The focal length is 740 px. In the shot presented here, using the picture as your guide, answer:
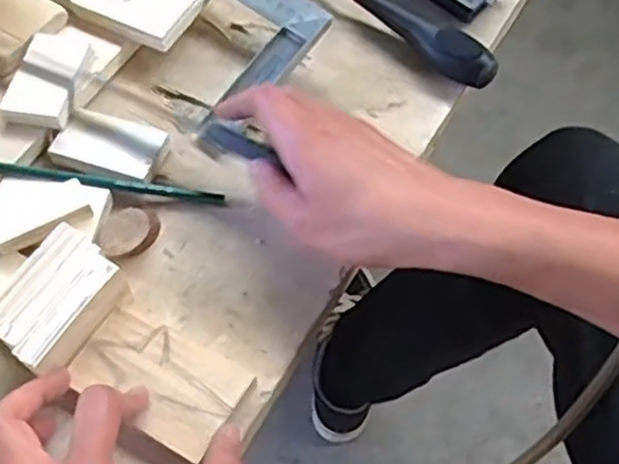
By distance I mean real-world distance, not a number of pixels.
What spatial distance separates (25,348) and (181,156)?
0.585 feet

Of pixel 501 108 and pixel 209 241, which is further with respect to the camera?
pixel 501 108

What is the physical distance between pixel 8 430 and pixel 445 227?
0.788 ft

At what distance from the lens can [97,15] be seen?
1.818ft

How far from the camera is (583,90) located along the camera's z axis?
1.356m

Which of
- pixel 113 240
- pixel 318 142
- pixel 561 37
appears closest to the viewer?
pixel 318 142

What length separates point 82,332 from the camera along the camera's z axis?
1.395 ft

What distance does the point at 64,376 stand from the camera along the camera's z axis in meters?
0.413

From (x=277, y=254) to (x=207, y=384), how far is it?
0.329 ft

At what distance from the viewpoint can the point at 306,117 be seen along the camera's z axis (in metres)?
0.420

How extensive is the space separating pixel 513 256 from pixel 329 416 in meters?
0.706

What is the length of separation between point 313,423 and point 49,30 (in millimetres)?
686

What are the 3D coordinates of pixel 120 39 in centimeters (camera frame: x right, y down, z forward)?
(-14.2, -14.4, 55.5)

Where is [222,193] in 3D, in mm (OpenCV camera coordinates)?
(-58, -26, 496)

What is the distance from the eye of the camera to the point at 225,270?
47.1cm

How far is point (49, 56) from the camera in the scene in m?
0.518

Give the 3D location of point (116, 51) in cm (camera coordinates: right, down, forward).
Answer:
(-14.4, -13.5, 55.3)

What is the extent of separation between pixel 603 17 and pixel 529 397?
85.3 cm

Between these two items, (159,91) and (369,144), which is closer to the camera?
(369,144)

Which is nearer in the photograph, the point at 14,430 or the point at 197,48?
the point at 14,430

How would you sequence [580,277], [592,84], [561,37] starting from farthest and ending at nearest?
[561,37]
[592,84]
[580,277]

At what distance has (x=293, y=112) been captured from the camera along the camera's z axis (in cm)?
42.5

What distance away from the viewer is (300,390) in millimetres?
1112
